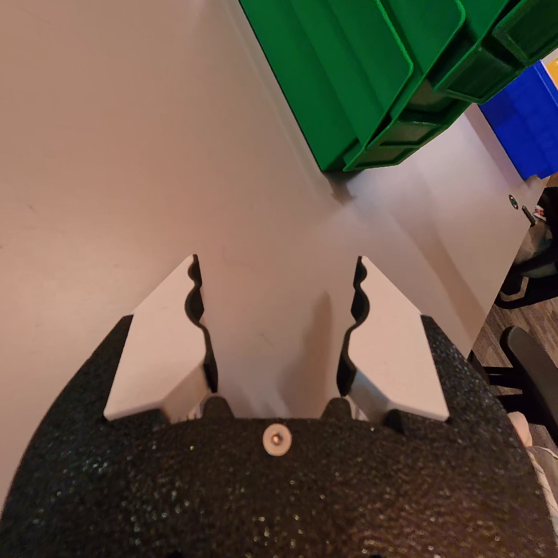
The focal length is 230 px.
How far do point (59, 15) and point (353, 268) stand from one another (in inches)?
11.02

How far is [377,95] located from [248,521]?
231 mm

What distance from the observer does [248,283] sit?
0.544ft

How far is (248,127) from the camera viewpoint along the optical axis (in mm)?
207

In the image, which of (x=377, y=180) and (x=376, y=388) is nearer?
(x=376, y=388)

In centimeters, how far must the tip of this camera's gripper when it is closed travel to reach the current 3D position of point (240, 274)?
3.2

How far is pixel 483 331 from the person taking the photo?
1650 millimetres

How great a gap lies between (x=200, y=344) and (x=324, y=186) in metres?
0.20

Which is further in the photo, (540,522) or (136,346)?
(136,346)

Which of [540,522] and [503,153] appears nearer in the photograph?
[540,522]

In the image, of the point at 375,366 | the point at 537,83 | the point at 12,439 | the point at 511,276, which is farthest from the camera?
the point at 511,276

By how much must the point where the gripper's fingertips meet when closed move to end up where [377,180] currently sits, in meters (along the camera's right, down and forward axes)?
(0.116, -0.103, 0.125)

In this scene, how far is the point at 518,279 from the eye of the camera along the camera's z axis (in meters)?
0.94

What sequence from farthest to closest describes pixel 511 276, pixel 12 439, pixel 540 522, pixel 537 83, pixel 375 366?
pixel 511 276, pixel 537 83, pixel 12 439, pixel 375 366, pixel 540 522

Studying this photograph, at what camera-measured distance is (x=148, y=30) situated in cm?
18.6

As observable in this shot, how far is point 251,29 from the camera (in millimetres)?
247

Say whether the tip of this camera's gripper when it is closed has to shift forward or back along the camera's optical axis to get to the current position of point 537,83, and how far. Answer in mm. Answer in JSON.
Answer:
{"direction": "forward", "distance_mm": 357}

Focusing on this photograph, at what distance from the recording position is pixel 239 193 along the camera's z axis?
183 mm

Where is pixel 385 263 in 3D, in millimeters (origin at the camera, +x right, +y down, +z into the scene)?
(110, -16, 242)

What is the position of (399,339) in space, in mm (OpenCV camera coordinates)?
(40, 20, 79)

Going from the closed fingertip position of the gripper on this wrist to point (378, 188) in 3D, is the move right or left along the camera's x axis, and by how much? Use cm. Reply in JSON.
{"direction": "right", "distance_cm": 11.7}

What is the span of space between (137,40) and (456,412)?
0.29 metres

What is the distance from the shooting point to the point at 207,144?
18.3cm

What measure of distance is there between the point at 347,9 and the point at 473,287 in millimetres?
327

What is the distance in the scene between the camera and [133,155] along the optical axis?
0.504 ft

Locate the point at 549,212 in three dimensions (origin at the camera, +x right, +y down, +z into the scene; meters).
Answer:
(0.966, -0.238, 0.835)

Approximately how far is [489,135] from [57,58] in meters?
0.80
